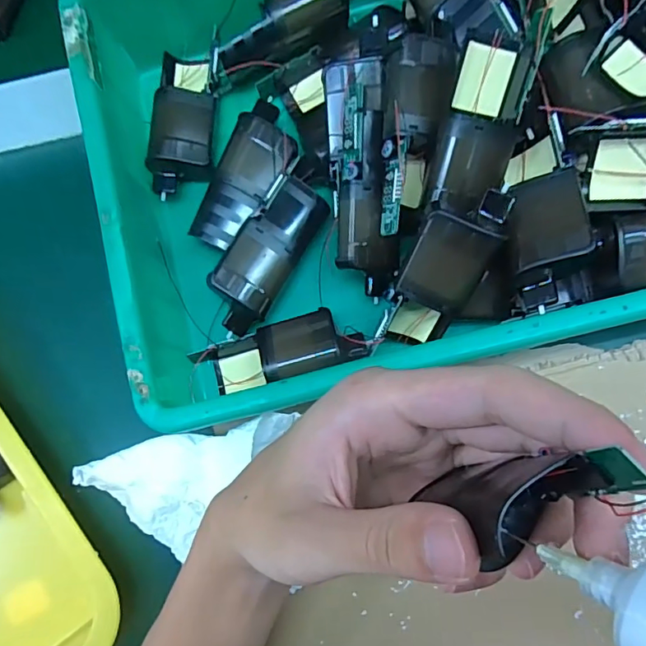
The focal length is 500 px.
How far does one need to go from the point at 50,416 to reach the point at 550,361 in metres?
0.285

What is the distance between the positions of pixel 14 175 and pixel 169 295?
16.1 cm

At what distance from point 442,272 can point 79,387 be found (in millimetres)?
219

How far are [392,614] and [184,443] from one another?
0.489ft

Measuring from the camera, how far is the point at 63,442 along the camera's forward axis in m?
0.282

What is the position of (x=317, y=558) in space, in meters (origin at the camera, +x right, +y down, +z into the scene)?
(-0.002, 0.069, 0.137)

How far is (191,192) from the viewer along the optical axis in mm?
334

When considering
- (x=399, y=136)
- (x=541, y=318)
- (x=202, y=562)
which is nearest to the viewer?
(x=202, y=562)

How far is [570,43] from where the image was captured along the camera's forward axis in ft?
0.850

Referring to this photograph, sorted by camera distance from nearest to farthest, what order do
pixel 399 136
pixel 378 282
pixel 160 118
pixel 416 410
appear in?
pixel 416 410, pixel 399 136, pixel 378 282, pixel 160 118

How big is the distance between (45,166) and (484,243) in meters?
0.292

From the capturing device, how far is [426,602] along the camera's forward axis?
249mm

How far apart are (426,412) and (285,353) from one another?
0.137 m

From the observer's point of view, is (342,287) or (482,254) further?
(342,287)

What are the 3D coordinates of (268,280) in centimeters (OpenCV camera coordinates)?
(-3.0, -2.1, 28.6)

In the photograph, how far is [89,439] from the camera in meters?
0.288

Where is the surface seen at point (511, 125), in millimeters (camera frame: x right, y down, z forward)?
(87, -87, 254)

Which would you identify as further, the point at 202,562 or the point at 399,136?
the point at 399,136

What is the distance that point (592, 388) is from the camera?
0.270 metres

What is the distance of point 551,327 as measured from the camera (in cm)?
22.6

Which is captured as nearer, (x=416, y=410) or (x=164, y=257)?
(x=416, y=410)

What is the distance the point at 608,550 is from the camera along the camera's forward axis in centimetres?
11.1

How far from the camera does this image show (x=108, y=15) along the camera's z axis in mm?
313
